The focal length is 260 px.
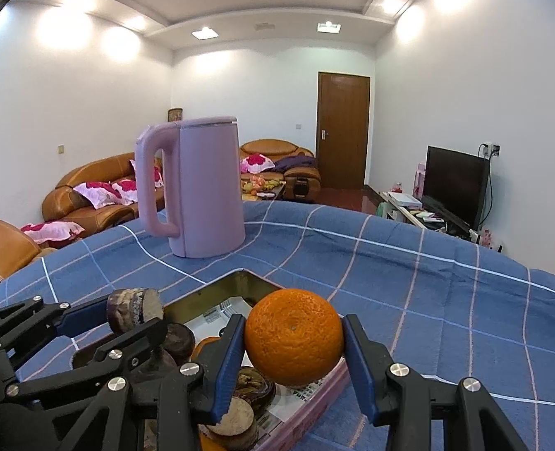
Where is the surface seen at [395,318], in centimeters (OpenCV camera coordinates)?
(13.2, 10.1, 24.8)

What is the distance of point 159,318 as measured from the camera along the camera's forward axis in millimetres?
146

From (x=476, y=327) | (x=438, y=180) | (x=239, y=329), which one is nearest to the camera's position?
(x=239, y=329)

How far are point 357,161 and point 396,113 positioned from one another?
140.9 cm

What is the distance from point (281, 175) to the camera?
324.1 centimetres

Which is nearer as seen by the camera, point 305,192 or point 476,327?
point 476,327

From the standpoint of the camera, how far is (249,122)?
4034 mm

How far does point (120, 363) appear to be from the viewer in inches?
3.54

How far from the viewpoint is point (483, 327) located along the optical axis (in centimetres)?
21.0

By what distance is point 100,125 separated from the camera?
2.42 metres

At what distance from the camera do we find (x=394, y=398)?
56 mm

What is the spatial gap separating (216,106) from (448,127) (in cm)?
357.8

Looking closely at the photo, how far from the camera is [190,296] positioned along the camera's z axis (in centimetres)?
22.1

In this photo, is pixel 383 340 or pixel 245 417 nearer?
pixel 245 417

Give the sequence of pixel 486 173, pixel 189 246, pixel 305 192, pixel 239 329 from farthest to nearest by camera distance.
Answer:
pixel 305 192 → pixel 486 173 → pixel 189 246 → pixel 239 329

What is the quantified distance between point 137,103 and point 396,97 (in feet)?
11.86

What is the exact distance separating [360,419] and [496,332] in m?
0.21

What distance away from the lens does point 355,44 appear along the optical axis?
3.44 m

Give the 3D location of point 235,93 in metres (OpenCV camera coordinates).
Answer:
(-0.732, -2.273, 3.889)

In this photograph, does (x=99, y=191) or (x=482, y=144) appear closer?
(x=482, y=144)

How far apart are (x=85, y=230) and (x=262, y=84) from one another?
348.7cm

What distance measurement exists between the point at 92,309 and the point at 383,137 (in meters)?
3.90

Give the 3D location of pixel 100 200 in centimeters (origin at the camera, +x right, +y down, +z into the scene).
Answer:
(-154.2, -26.5, 182.4)
